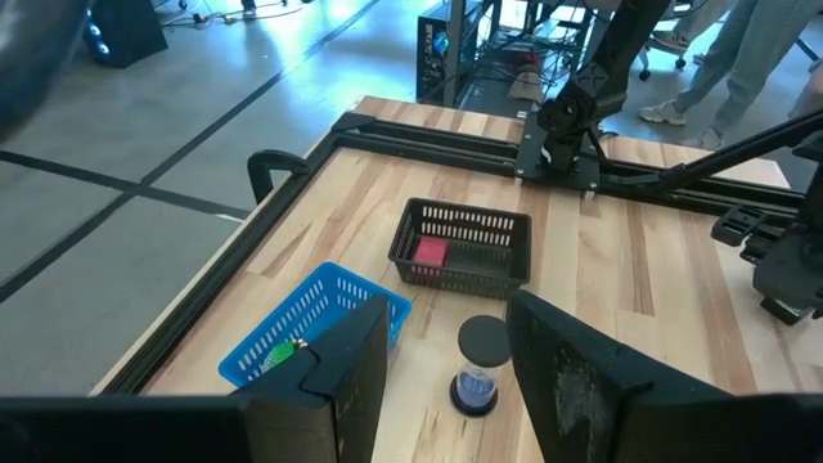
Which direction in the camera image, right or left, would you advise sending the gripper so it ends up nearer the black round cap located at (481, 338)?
right
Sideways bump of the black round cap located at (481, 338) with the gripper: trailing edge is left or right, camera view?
left
